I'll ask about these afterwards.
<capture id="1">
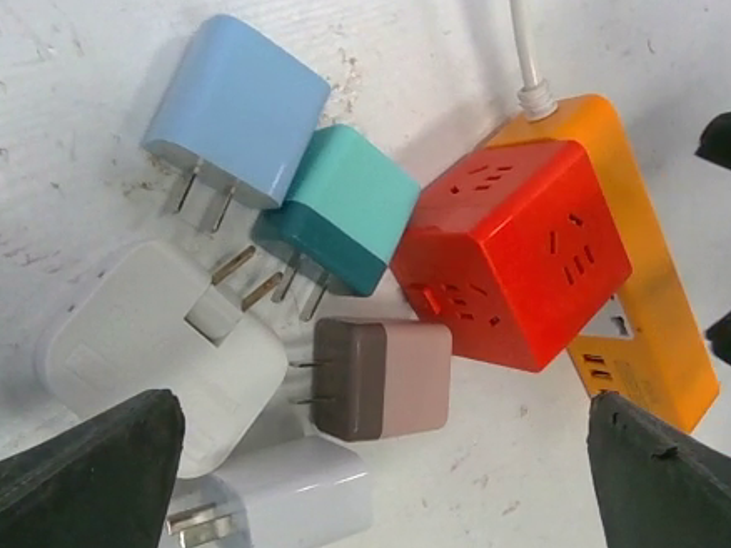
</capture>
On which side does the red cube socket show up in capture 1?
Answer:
Right.
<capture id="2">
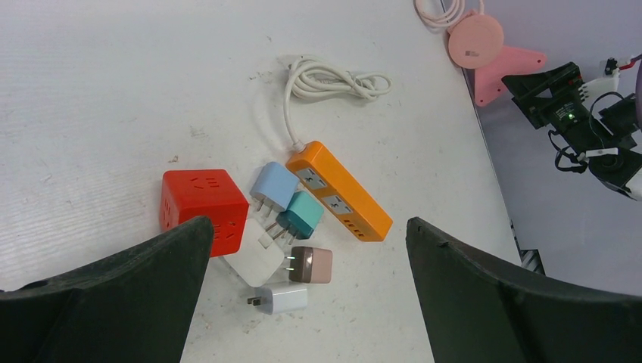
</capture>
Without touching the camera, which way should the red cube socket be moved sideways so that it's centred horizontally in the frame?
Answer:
Right.
